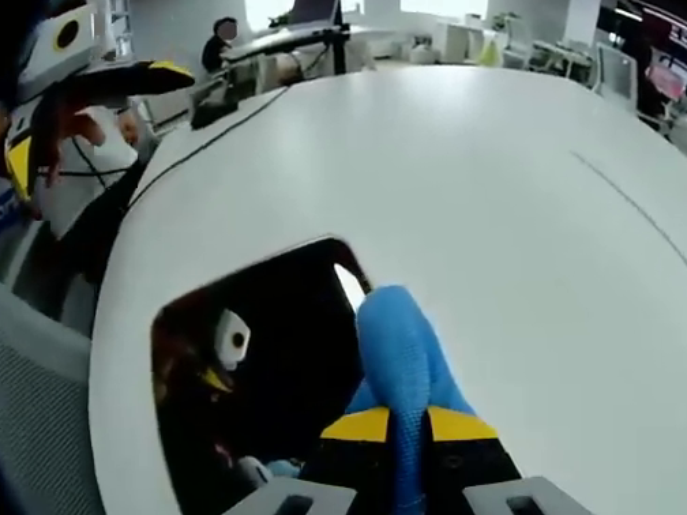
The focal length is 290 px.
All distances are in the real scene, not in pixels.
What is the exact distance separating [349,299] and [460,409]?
3.42 inches

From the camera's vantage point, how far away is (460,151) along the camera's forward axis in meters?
0.267

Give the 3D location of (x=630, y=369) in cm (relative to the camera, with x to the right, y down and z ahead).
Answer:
(17.5, 6.8, 10.0)

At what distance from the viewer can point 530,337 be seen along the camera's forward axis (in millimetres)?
133

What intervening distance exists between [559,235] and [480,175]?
0.304 feet

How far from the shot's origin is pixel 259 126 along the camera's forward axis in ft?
1.266

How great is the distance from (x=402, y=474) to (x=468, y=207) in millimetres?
192

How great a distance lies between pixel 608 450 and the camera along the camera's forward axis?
7.6 cm

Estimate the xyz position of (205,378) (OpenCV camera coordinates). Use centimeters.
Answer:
(-8.4, 6.7, 14.4)

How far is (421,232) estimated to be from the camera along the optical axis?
19.7 centimetres

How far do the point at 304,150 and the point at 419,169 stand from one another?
0.130 meters

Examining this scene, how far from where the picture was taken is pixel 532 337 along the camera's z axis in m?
0.133

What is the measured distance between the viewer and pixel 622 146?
287 millimetres

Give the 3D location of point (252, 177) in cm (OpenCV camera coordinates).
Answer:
(-9.6, -8.3, 28.2)

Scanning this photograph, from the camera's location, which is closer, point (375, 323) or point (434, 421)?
point (434, 421)

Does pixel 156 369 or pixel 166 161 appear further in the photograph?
pixel 166 161

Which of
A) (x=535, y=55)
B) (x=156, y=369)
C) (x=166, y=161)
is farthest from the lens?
(x=535, y=55)

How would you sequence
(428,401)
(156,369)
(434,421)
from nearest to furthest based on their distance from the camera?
1. (434,421)
2. (428,401)
3. (156,369)

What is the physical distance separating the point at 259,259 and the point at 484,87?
1.684 feet

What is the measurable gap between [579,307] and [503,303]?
2.28 inches

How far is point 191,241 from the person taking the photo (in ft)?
0.763

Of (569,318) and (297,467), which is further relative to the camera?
(569,318)

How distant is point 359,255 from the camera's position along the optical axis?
0.191 metres
